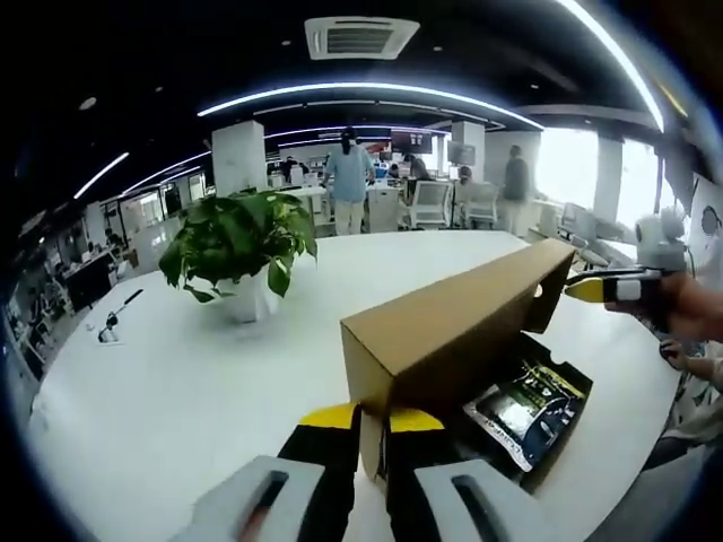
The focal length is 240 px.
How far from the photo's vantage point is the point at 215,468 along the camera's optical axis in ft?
0.682

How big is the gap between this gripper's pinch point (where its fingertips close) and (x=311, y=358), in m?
0.313

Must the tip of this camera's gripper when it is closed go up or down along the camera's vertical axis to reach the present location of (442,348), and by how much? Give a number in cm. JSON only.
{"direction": "up", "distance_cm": 3.0}

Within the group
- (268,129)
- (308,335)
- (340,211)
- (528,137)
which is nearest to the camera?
(308,335)

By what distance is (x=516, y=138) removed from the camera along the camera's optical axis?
3.689 m

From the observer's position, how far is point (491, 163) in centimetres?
439.2

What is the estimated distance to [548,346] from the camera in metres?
0.397

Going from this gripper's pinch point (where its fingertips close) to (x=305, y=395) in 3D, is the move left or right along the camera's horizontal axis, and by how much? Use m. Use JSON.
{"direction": "left", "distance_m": 0.102}

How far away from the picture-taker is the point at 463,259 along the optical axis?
2.570ft

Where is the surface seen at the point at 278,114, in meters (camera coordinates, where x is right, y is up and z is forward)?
(-2.043, 3.912, 3.782)

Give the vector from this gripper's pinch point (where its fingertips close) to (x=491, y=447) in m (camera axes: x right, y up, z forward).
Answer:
(0.134, -0.118, 0.073)

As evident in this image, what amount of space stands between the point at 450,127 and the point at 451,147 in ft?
9.036

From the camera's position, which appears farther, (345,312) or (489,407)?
(345,312)

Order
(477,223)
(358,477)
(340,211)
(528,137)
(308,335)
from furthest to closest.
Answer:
1. (528,137)
2. (477,223)
3. (340,211)
4. (308,335)
5. (358,477)

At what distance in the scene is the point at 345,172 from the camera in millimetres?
2358

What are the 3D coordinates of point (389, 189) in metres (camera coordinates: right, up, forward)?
(0.212, 1.315, 2.772)

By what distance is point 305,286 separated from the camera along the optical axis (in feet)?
2.096

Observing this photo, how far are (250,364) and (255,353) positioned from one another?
0.027 m

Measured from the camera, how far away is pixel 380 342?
3.60 inches

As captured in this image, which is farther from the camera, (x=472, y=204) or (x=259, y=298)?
(x=472, y=204)

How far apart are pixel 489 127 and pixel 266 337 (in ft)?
20.628

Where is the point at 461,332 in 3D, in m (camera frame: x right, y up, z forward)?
(0.037, -0.016, 0.093)

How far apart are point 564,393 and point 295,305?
57.2 centimetres

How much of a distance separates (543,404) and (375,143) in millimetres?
6440

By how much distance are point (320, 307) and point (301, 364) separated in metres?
0.179

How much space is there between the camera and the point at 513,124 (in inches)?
140.53

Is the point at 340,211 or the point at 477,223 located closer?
the point at 340,211
